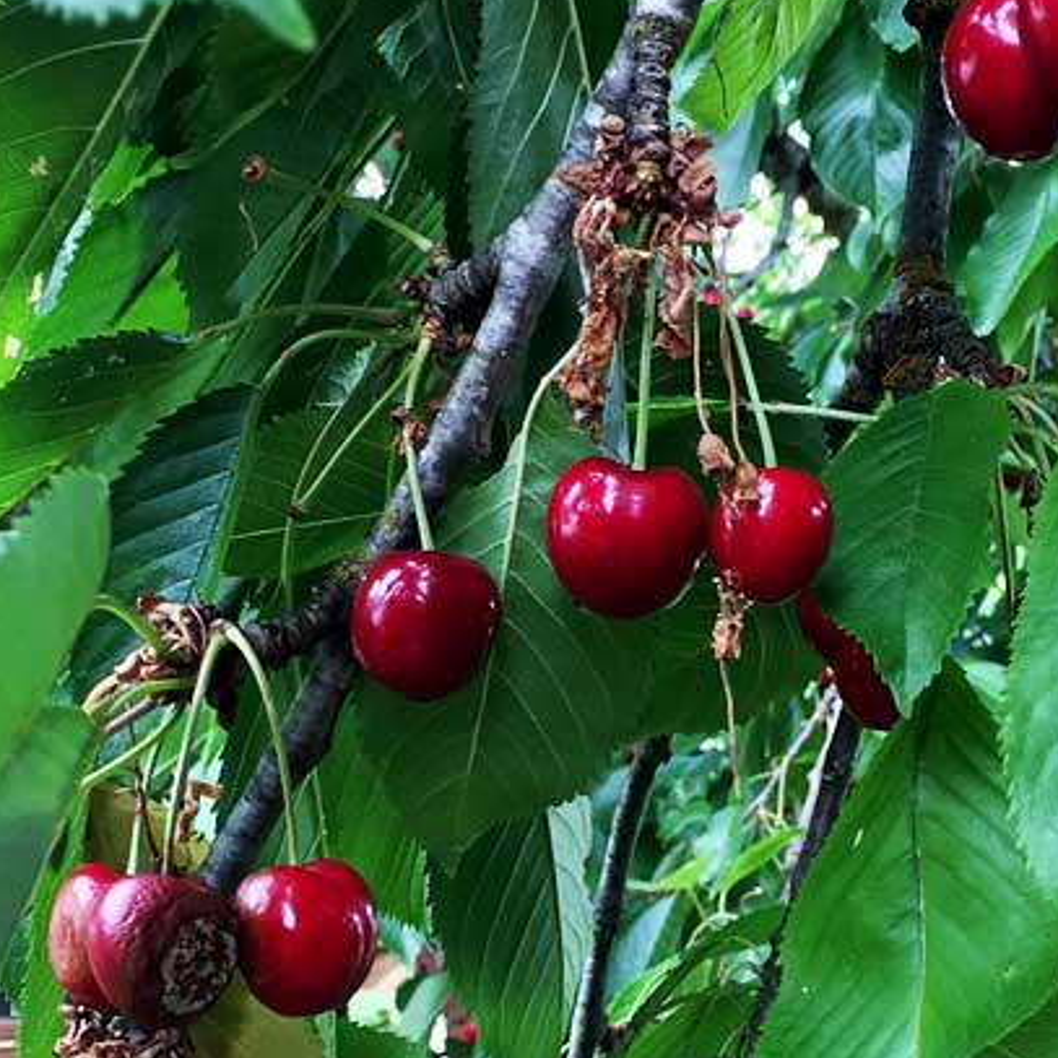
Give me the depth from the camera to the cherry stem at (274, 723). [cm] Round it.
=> 38 centimeters
